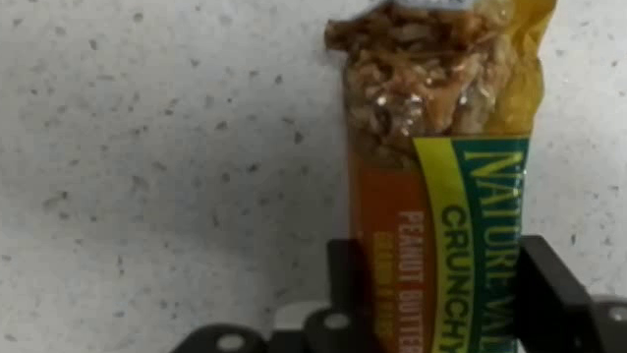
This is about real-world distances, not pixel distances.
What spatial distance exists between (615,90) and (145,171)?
12.4 centimetres

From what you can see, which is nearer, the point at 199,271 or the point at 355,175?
the point at 355,175

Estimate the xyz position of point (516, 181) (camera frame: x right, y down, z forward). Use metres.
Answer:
(0.043, 0.001, 0.153)

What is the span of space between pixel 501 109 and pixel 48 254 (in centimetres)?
12.6

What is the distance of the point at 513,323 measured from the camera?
157 millimetres

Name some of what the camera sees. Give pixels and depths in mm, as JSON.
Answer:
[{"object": "bar", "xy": [443, 215], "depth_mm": 154}]

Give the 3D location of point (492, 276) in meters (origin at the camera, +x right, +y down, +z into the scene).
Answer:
(0.039, 0.022, 0.156)

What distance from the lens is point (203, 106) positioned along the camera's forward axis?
18.7cm

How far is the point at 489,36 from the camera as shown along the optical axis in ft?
0.500

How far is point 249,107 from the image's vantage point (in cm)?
18.7

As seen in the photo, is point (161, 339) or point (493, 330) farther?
point (161, 339)

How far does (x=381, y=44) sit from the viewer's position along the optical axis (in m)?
0.158

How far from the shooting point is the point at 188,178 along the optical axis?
7.55 inches

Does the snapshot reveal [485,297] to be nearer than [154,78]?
Yes

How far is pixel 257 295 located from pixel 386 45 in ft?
0.266

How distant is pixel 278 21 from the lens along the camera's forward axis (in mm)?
182

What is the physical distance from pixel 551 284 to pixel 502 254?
1.6 centimetres

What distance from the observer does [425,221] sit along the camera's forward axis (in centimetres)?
15.5
